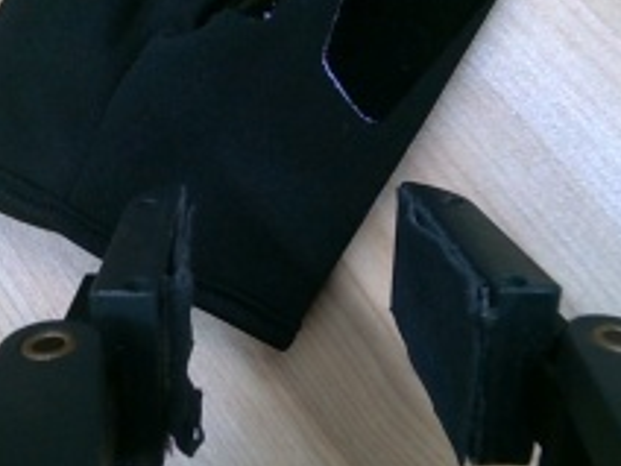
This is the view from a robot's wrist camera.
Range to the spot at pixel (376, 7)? about 12.7 centimeters
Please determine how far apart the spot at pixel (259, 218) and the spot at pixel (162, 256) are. about 3.5 centimeters
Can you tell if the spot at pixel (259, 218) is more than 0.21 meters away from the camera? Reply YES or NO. NO
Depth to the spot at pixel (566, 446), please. about 7.1 centimeters
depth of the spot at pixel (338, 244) about 12.0 centimeters
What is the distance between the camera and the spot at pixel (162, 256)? about 7.7 centimeters
